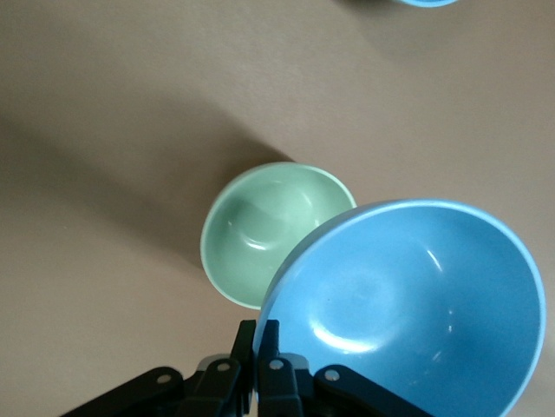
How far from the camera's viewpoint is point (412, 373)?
0.176 meters

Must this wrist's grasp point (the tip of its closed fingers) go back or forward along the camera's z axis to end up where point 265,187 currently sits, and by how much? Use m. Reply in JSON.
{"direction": "forward", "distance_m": 0.132}

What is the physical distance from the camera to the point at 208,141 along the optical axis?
0.280 metres

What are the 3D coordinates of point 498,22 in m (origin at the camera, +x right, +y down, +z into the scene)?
(0.204, -0.178, 0.313)

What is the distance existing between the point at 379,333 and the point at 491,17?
309 mm

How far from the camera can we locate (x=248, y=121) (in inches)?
11.13

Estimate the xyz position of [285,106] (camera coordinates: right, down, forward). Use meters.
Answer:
(0.005, -0.090, 0.287)

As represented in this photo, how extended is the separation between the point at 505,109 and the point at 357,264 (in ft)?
0.992

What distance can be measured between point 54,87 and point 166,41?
0.279ft

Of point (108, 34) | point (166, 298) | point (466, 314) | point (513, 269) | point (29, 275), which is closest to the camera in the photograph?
point (513, 269)

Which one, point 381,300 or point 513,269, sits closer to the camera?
point 513,269

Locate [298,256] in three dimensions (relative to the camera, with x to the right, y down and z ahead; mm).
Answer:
(7, 17, 126)

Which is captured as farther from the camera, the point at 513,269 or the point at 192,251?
the point at 192,251

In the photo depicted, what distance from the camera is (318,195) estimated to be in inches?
11.43

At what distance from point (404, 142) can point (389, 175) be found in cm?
3.6

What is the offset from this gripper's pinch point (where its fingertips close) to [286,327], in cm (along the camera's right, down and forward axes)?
(1.4, -0.4, 0.6)

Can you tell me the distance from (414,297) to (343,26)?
0.721 feet

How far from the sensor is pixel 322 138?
309 millimetres

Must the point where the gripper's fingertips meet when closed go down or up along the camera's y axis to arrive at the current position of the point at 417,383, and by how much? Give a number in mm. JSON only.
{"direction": "down", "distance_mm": 26}

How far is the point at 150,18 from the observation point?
0.234 metres

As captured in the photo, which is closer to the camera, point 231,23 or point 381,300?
point 381,300

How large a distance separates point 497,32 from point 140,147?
0.343m

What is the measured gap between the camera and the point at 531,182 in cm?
41.2

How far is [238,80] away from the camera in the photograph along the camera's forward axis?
0.267 m

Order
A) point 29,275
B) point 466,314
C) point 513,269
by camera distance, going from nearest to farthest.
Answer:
1. point 513,269
2. point 466,314
3. point 29,275

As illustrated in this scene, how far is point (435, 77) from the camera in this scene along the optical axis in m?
0.317

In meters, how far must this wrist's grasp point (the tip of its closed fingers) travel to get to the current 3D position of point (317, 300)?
0.037
